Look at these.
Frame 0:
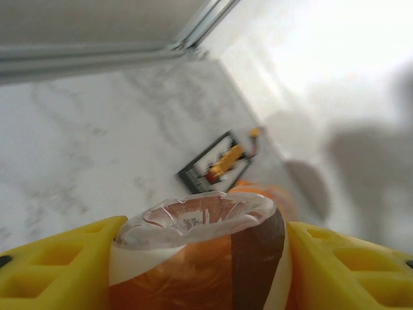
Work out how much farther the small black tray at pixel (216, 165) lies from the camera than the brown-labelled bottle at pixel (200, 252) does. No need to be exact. 30 cm
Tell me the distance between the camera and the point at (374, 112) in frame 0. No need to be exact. 43 cm
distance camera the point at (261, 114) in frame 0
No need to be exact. 54 cm
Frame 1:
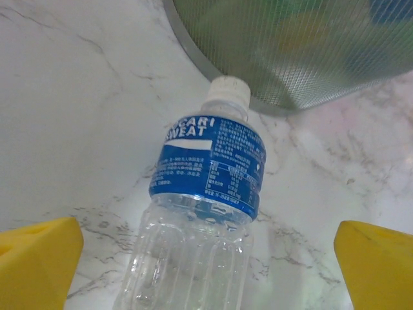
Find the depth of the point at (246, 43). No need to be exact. 17 cm
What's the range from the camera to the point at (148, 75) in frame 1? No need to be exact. 19 cm
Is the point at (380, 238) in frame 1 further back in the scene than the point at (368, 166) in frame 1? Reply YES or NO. NO
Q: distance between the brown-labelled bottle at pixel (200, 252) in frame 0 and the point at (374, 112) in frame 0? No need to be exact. 47 cm
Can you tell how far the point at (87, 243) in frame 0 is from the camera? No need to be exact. 7 cm
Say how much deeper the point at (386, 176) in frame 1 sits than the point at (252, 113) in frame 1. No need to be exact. 9 cm
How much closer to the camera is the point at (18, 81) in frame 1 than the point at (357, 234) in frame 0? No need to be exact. 37 cm
